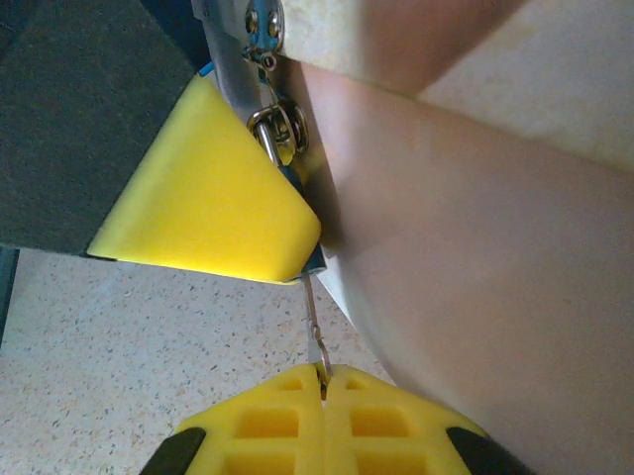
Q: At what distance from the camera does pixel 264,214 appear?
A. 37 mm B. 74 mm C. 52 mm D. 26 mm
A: B.
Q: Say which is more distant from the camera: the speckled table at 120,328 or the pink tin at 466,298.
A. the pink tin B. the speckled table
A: B.
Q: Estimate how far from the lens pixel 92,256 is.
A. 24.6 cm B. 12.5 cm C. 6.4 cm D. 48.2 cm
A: C.
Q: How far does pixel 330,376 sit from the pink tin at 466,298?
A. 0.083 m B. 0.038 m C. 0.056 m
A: B.
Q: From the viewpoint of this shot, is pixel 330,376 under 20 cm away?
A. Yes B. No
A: A.
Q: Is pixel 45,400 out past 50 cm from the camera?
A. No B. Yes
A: A.
